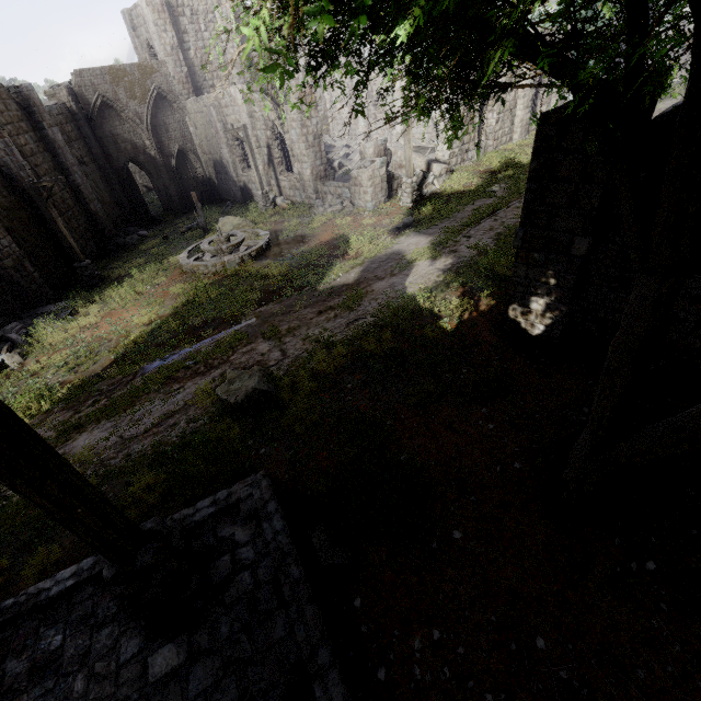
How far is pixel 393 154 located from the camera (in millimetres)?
22281

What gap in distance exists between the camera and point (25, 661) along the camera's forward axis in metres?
4.34

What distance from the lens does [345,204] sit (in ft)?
61.4

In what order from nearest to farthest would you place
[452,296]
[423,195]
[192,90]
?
[452,296] → [423,195] → [192,90]

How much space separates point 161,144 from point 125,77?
4.26 metres

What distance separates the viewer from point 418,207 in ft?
56.1

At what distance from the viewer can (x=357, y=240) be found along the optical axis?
46.5 feet

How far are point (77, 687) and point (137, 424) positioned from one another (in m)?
5.10

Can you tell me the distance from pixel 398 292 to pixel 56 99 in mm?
27016

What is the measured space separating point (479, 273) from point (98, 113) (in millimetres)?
28565

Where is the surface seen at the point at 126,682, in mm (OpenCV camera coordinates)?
(-2571, 3816, 4023)

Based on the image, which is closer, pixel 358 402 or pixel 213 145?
pixel 358 402

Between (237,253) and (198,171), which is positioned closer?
(237,253)

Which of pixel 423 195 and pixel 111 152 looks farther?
pixel 111 152

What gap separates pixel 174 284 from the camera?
1493 cm

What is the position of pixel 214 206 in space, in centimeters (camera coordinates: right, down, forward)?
(-1125, -1188, 2891)

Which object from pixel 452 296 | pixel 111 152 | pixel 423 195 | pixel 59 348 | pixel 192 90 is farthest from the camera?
pixel 192 90

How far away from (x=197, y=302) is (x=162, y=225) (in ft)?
59.8

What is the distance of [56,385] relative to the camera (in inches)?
408

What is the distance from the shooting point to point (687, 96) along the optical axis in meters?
2.29

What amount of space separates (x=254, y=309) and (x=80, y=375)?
18.2 feet

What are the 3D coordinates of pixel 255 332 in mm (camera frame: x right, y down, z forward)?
(-2881, -549, 10656)

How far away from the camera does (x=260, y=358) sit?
9.59 meters
